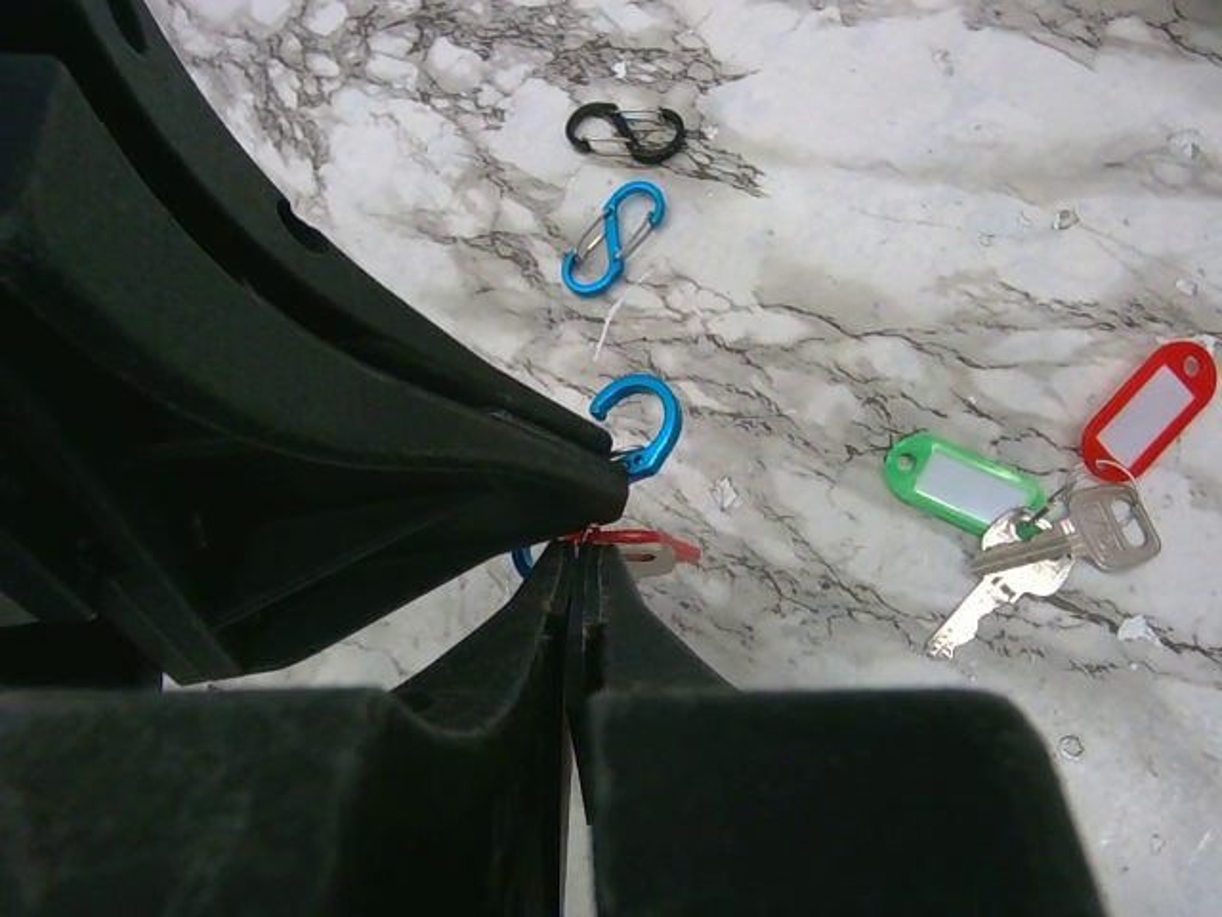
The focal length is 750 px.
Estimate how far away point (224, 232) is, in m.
0.089
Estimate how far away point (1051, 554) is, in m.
0.216
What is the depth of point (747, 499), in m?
0.250
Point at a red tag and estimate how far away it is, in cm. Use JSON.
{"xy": [1159, 400], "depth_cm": 21.9}
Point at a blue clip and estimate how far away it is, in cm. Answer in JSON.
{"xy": [604, 230], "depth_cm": 29.4}
